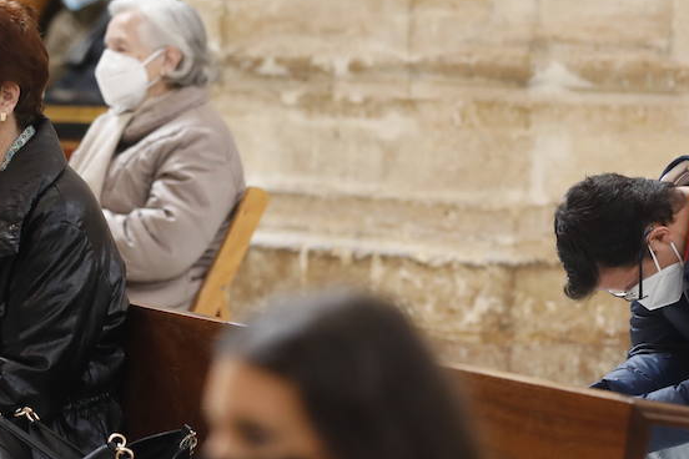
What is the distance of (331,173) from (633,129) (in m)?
1.27

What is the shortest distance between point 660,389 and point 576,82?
5.86 metres

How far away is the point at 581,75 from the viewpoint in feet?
50.9

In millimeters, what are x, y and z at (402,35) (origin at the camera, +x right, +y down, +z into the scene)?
(189, -632, 15945)

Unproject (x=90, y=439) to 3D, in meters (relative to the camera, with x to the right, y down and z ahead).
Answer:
(-0.45, 0.37, 8.59)

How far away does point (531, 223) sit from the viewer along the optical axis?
15.7 m

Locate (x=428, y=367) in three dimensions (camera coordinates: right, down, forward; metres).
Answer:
(0.07, 0.11, 3.80)

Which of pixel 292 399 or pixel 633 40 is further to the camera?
pixel 633 40

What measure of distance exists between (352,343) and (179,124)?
814 cm

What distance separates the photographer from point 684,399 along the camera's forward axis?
945cm

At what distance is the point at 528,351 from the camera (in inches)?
611

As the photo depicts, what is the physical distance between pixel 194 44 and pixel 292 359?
26.7 ft

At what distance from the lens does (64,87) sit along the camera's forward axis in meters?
18.3

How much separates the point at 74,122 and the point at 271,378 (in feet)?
45.1

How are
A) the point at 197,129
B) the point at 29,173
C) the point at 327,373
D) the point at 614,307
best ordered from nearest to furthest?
the point at 327,373 < the point at 29,173 < the point at 197,129 < the point at 614,307

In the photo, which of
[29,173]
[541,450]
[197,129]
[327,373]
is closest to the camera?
[327,373]

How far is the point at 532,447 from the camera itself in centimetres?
733

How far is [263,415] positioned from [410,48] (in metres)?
12.1

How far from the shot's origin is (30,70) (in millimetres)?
8891

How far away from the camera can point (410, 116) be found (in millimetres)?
15948

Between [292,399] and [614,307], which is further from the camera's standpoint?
[614,307]

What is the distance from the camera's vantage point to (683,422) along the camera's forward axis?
6.96 metres

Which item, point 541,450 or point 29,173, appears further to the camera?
point 29,173
